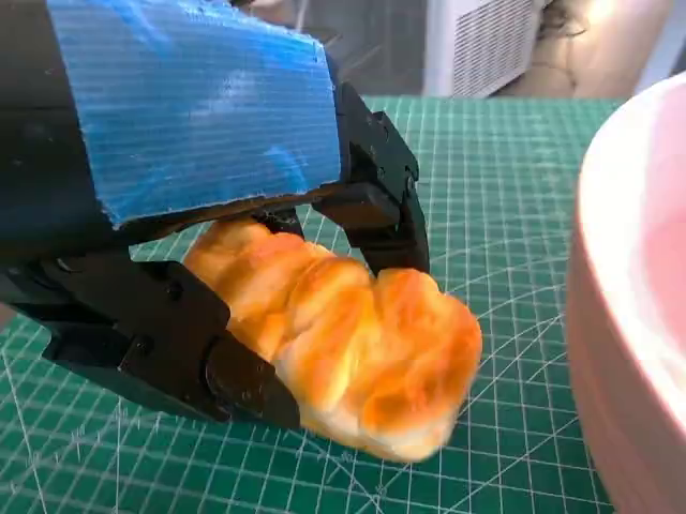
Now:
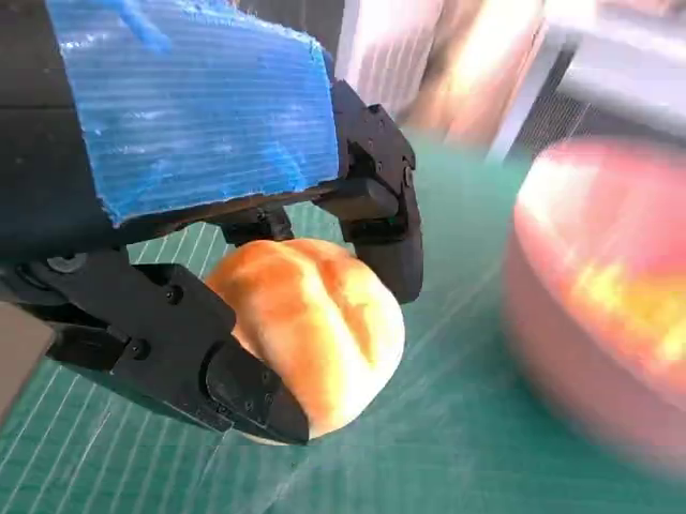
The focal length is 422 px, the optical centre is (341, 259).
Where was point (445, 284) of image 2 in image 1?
[485, 334]
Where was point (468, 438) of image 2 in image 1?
out of view
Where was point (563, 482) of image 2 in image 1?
out of view
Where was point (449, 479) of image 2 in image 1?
out of view
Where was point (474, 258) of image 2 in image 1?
[545, 285]
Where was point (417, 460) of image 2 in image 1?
out of view
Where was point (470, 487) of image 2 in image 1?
out of view
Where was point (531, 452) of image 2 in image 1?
out of view
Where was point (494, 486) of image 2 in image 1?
out of view
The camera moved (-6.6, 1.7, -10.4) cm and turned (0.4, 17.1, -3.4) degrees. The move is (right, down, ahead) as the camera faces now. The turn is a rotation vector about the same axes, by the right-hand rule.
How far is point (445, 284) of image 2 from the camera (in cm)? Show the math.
Same point in image 1: (485, 334)
Lens distortion: small
Without the rotation = (485, 334) rotated by (-0.4, -17.1, 3.4) degrees = (350, 337)
Shift in x = 350 - 445 = -95 px
Pixels from centre = 350 - 341 = 9 px
Depth = (focal length · move right - pixels from centre · move ahead) / shift = (422 · (-6.6) - 9 · (-10.4)) / (-95) = (-2785.2 - (-93.6)) / (-95) = -2691.6 / (-95) = 28.3 cm
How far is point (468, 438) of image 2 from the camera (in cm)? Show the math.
Same point in image 1: out of view, so can't triangulate
Estimated depth ≈ 20.9 cm
